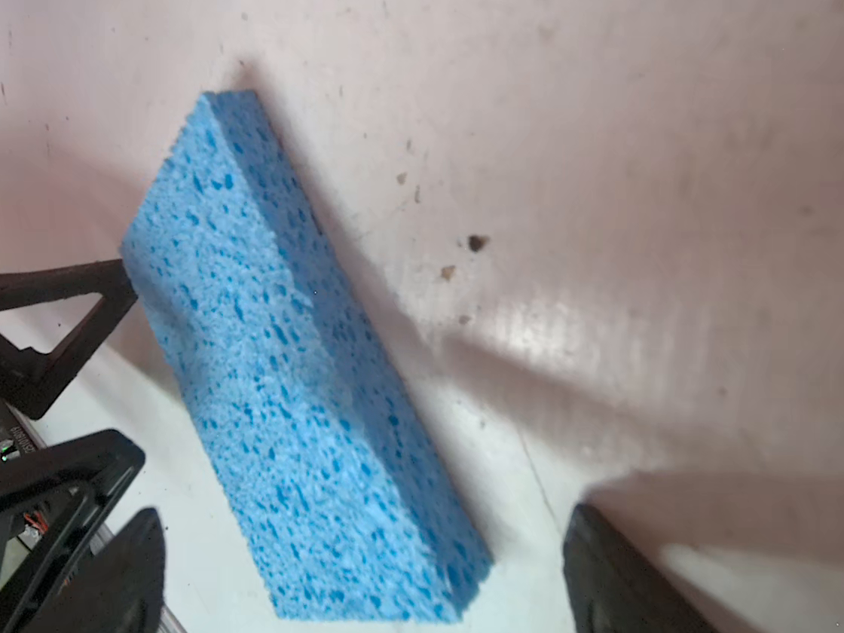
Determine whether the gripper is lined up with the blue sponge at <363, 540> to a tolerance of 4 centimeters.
yes
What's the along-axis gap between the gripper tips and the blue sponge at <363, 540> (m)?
0.012 meters
